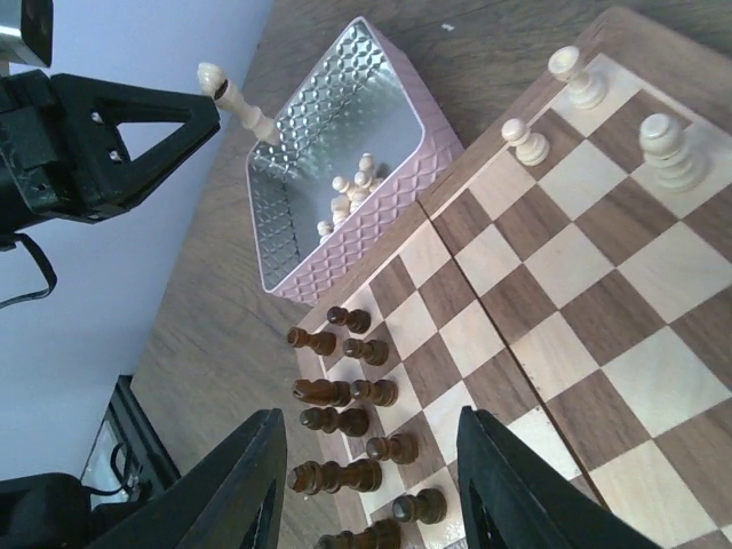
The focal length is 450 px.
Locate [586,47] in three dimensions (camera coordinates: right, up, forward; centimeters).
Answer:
(11.5, 11.7, 22.8)

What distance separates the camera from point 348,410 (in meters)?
0.266

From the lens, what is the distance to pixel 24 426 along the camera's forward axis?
613mm

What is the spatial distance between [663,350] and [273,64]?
1.838 ft

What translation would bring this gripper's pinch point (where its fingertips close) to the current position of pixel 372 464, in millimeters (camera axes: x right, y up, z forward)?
(3, -71, 151)

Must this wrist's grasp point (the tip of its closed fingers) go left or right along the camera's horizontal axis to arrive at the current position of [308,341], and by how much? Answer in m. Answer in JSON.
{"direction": "left", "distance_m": 0.038}

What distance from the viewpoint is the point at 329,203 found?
1.285ft

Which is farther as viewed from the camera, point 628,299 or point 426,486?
point 426,486

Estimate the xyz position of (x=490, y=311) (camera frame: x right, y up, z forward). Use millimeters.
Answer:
(64, -19, 225)

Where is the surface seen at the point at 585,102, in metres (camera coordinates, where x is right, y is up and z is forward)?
(0.107, 0.083, 0.214)

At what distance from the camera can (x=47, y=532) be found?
341mm

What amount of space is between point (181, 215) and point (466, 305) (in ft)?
1.863

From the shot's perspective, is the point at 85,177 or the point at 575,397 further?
the point at 85,177

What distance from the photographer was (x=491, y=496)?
72 millimetres

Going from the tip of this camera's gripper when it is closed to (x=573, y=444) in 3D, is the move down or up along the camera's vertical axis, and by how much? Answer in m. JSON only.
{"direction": "down", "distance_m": 0.035}

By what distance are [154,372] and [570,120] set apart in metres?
0.559

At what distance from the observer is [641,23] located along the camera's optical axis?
21.0 centimetres

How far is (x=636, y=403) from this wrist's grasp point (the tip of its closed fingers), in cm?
12.8

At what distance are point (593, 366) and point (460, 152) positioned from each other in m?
0.160

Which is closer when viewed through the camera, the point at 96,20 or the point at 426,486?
the point at 426,486

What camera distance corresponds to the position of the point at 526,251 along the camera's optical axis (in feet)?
0.724

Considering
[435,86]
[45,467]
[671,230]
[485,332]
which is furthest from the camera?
[45,467]

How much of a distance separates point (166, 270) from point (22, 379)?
234mm

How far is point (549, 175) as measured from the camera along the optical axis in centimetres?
22.3

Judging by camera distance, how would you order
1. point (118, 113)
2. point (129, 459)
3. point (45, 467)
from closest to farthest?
point (118, 113) < point (129, 459) < point (45, 467)

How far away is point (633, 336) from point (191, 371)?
0.455 metres

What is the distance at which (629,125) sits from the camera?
201 mm
